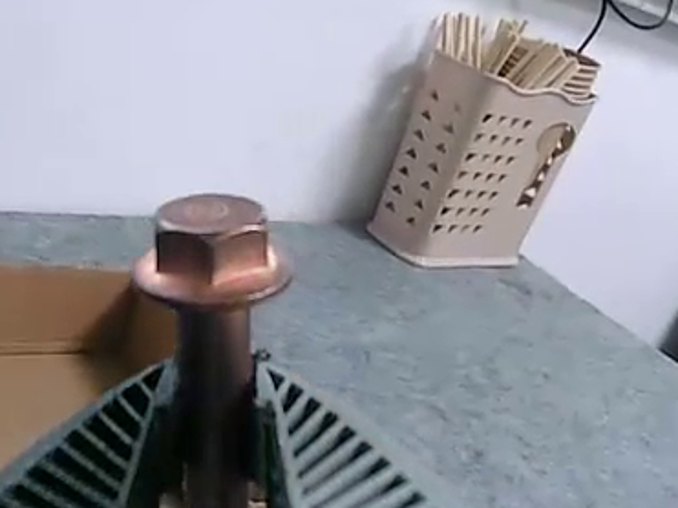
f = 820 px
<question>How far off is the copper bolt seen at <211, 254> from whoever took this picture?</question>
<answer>~0.105 metres</answer>
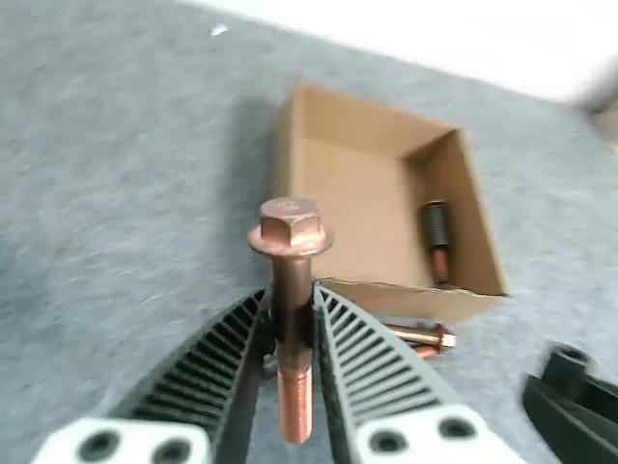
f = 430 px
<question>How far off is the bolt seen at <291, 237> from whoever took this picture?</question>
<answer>~0.101 metres</answer>
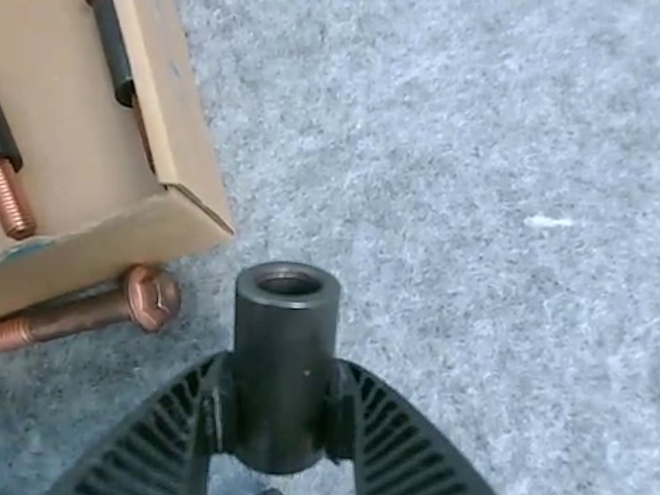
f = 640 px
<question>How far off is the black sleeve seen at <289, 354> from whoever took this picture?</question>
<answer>~0.113 metres</answer>
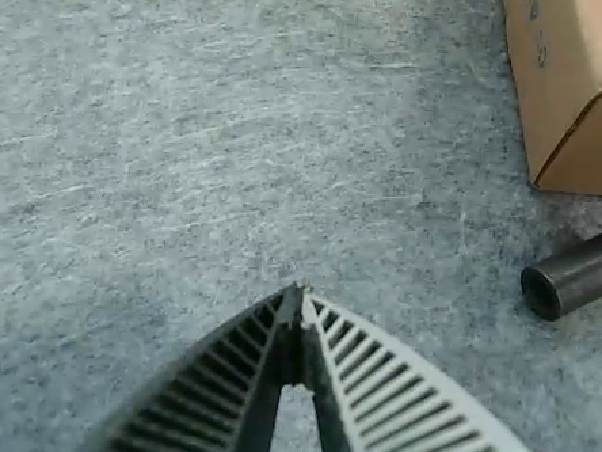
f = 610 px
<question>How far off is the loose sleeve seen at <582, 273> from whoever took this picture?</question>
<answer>~0.181 metres</answer>
